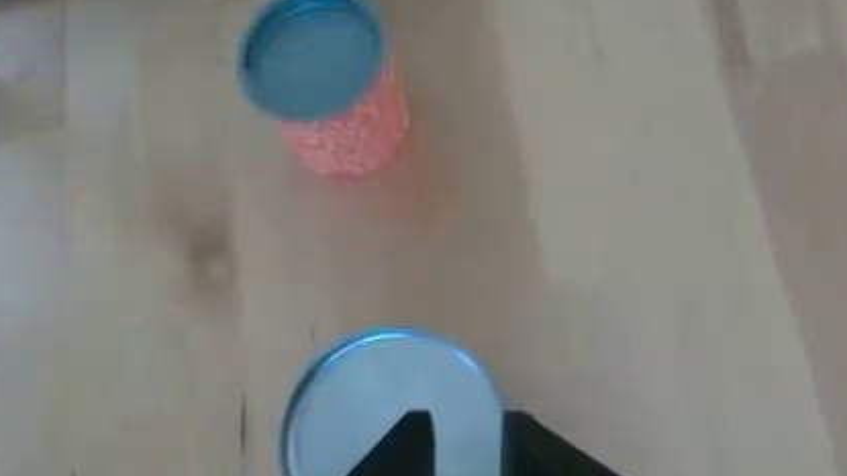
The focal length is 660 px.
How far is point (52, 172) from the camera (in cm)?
35.6
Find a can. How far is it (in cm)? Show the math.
Location: (319, 78)
Opposite edges: (259, 105), (389, 63)
Apparent size = √((389 − 259)² + (105 − 63)²) = 137 px
Real size ≈ 5.6 cm
Distance from the camera = focal length × real size / apparent size = 660 × 5.6 / 137 = 27.0 cm
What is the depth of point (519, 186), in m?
0.299
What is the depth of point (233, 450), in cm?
30.0
